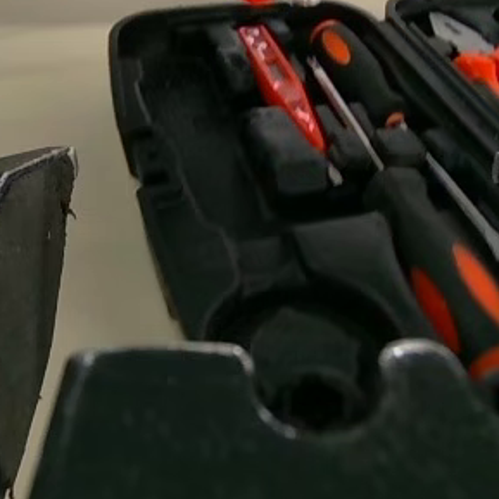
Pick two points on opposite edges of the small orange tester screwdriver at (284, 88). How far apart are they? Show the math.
Physical size ≈ 1.8 cm
Edges: (263, 99), (300, 81)
Size in the image = √((300 - 263)² + (99 - 81)²) = 41 px
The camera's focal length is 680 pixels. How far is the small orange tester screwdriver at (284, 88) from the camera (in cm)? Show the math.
Distance from the camera = focal length · physical size / size in the image = 680 · 1.8 / 41 = 29.9 cm
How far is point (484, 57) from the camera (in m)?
0.323
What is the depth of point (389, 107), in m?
0.292
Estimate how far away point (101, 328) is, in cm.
22.0
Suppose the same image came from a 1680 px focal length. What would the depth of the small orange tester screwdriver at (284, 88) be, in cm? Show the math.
Distance from the camera = focal length · physical size / size in the image = 1680 · 1.8 / 41 = 73.8 cm
